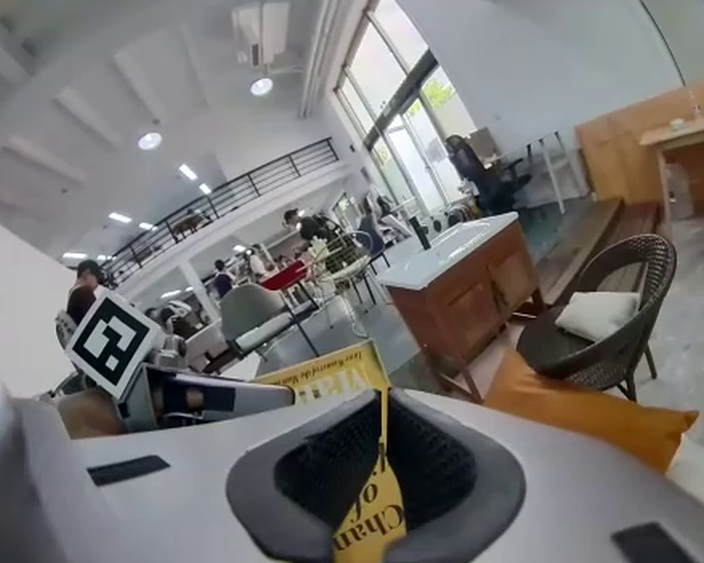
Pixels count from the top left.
Query: please estimate depth for point 441,149
Measure in meters.
Result: 4.05
Query: Point 534,222: how much farther than point 443,401, in meters?
Result: 2.02
Query: What's the camera depth reading for point 424,61, in meters?
Result: 3.00
Query: Camera-to-point 217,342 range, in meters?
Result: 2.16
Query: What is the distance between point 217,342 and point 443,401, measured point to point, in meters?
Result: 2.51
